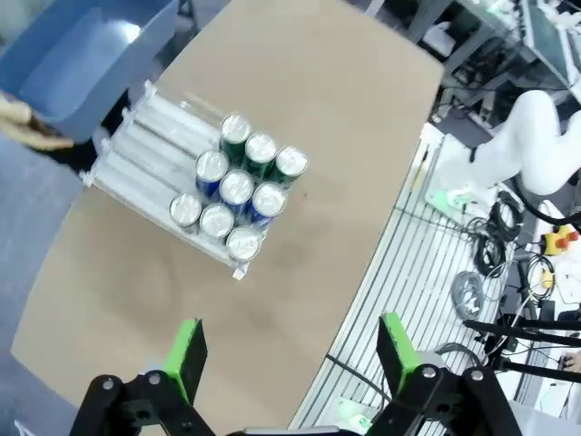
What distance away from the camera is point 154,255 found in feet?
1.917

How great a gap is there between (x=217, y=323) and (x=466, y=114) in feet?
6.873

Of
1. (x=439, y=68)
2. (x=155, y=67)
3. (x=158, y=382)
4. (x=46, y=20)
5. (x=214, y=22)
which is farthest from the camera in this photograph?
(x=155, y=67)

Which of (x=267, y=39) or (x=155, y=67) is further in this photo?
(x=155, y=67)

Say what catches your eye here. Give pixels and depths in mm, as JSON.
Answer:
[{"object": "blue bin", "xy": [83, 54], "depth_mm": 405}, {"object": "dispenser", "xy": [150, 154], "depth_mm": 604}]

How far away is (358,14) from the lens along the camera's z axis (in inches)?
31.01

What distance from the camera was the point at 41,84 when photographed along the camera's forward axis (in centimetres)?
37.7

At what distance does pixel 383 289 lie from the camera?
2.665ft

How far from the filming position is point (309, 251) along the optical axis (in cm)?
64.9

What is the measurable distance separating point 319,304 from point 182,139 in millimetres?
430

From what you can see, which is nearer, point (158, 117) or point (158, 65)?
point (158, 117)

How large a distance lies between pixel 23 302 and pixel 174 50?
60.06 inches

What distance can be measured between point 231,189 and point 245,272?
7.13 inches

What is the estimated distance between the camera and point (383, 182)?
27.94 inches

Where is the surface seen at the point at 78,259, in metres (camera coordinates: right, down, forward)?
(-0.424, 0.077, 0.549)

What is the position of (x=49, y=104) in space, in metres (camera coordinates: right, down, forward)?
(-0.373, -0.177, 0.380)

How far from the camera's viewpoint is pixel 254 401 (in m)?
0.574

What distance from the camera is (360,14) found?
2.588 feet
